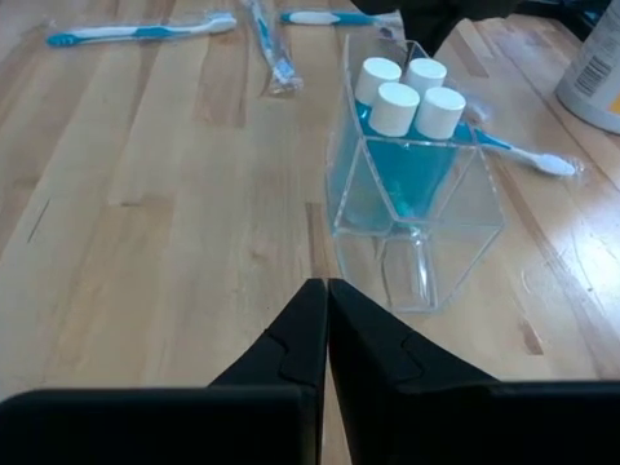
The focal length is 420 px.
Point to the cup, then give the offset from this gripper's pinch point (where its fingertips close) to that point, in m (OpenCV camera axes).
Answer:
(412, 194), offset (0.053, -0.040, 0.136)

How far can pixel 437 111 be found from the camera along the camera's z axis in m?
0.222

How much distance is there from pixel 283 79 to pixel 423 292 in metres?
0.233

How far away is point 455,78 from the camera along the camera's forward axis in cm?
45.0

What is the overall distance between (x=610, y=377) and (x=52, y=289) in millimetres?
314

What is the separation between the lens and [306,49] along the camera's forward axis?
442 millimetres

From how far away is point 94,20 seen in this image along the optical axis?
1.368 ft

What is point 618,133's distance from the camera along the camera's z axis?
1.392 feet

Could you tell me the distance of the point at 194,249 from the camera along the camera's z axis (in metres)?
0.253

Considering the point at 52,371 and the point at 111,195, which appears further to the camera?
the point at 111,195

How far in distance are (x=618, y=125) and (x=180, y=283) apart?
0.436 meters

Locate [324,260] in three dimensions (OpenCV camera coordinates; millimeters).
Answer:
(9, 17, 264)

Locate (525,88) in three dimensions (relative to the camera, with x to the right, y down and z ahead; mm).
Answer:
(233, -156, 461)

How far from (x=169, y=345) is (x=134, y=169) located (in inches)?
5.39

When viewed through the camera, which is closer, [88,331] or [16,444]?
[16,444]

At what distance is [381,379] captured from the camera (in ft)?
0.210

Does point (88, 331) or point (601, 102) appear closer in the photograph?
point (88, 331)

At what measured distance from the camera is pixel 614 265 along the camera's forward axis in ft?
0.996
